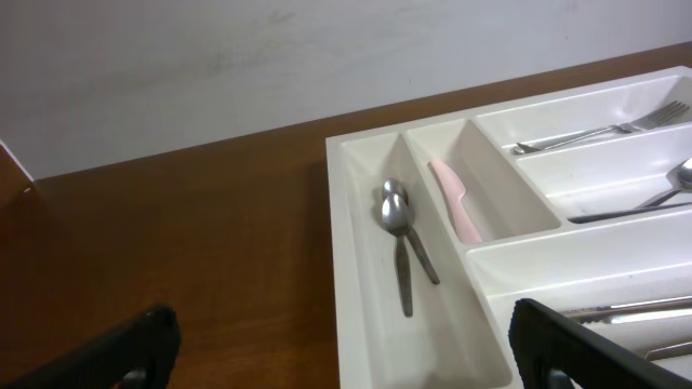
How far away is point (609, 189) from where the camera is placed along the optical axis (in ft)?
1.12

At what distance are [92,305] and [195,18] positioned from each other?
1.339ft

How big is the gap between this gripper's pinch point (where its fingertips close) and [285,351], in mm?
202

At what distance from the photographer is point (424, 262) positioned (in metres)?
0.31

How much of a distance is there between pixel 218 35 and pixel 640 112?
57.9 cm

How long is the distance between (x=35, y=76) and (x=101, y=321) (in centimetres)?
44.9

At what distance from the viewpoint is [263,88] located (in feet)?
1.90

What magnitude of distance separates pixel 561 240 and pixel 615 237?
39 mm

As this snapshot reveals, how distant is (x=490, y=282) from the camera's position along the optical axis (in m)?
0.26

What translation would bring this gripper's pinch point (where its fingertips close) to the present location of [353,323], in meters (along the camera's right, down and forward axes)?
(0.004, 0.046, 0.124)

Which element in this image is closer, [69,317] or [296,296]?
[296,296]

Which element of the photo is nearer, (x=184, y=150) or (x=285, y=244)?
(x=285, y=244)

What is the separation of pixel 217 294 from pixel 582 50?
0.67m

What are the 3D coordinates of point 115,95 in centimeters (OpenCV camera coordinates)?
(-37.9, -16.3, 56.7)

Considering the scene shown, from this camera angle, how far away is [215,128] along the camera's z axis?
0.61m

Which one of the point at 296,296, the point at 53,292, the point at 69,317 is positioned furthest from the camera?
the point at 53,292

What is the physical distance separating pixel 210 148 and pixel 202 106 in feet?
0.23

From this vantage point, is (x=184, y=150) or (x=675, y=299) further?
(x=184, y=150)

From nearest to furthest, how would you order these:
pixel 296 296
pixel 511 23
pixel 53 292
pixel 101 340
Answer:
pixel 101 340
pixel 296 296
pixel 53 292
pixel 511 23

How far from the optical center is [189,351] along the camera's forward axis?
0.941ft

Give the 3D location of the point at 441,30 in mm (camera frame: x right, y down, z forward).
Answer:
(149, -260, 551)

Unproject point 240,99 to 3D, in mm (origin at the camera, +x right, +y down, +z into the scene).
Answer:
(-179, -161, 587)

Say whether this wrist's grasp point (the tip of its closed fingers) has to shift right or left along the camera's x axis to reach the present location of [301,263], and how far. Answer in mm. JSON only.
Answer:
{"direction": "left", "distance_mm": 45}

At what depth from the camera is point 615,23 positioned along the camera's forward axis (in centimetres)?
56.4

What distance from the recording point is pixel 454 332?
0.26 m

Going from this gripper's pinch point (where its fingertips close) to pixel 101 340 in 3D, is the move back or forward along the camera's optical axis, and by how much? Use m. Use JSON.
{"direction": "back", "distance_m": 0.025}

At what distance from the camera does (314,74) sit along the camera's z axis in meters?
0.57
